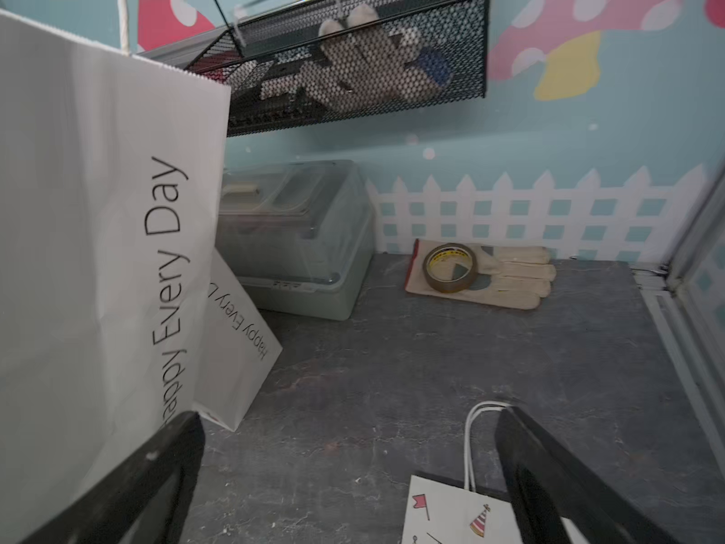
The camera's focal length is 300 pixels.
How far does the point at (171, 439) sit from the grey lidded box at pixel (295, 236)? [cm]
39.4 centimeters

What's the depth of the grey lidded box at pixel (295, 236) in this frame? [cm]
45.8 centimeters

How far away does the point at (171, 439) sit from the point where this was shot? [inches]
3.1 inches

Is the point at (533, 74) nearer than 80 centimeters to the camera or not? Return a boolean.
true

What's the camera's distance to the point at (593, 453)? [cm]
37.6 centimeters

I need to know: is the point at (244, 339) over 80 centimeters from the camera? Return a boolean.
false

